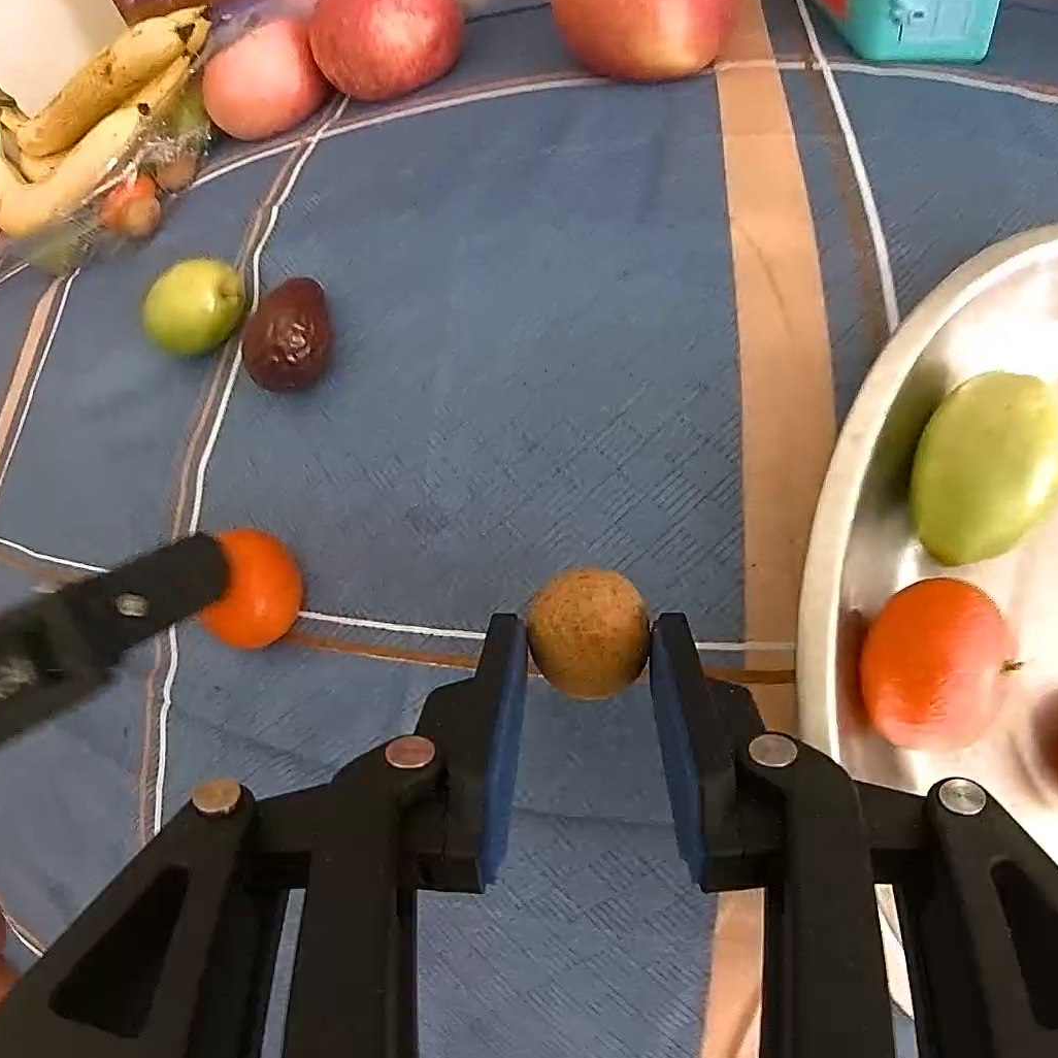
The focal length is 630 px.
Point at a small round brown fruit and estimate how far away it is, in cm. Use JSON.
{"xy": [586, 620], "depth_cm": 10.7}
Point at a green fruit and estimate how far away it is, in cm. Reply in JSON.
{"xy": [993, 453], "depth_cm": 11.6}
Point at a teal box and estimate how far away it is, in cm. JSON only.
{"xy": [935, 5], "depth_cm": 16.8}
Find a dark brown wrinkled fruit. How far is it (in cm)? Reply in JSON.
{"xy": [288, 331], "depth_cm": 18.4}
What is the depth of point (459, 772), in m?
0.074
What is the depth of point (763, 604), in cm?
14.7
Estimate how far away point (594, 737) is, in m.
0.145
